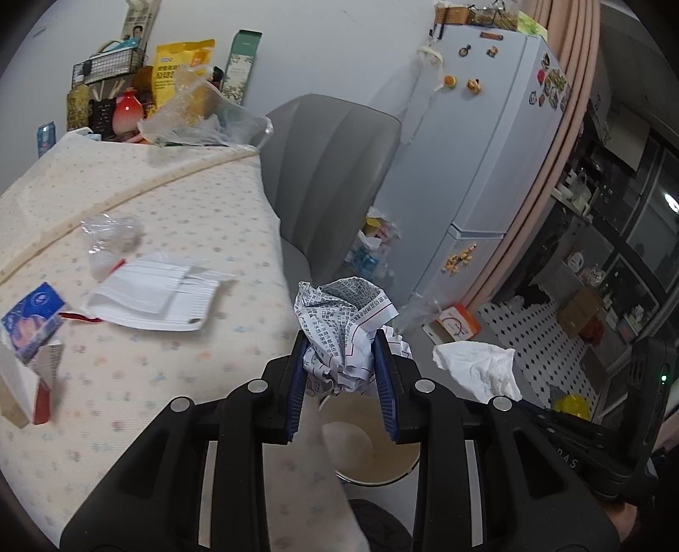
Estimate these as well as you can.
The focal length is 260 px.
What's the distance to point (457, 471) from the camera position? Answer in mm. About 43mm from the camera.
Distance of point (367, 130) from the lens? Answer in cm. Roughly 60.3cm from the viewpoint.
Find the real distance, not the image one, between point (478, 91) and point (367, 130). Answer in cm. Best guess: 53.4cm.
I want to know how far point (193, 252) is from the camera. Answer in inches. Around 9.5in.
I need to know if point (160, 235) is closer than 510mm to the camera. yes
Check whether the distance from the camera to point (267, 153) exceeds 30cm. yes
